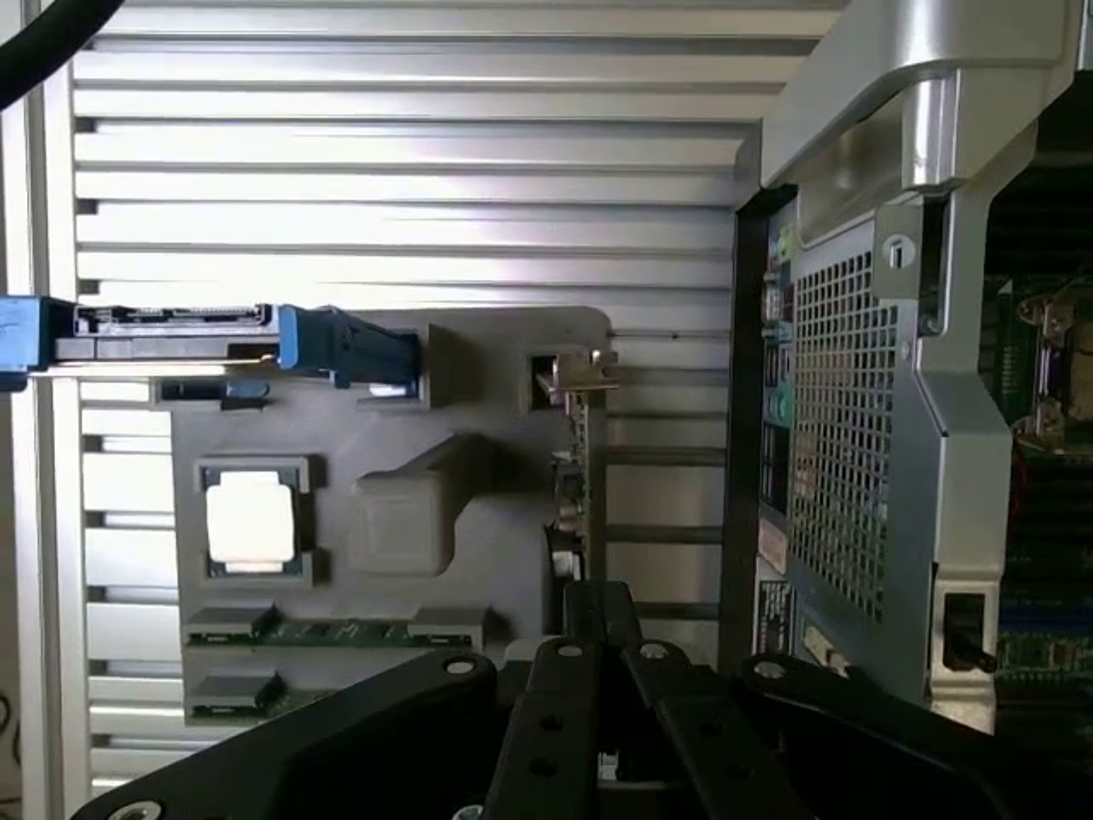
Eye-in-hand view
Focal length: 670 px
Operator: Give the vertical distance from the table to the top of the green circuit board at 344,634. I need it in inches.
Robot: It reaches 1.1 inches.
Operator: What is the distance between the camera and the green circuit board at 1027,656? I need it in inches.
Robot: Roughly 12.5 inches from the viewpoint.
